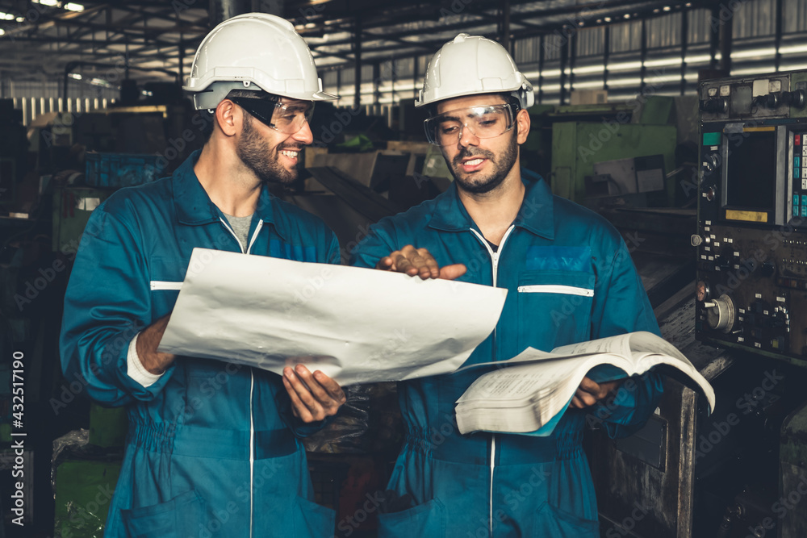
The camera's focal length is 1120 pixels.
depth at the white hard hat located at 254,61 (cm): 220
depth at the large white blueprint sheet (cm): 178
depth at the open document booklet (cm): 180
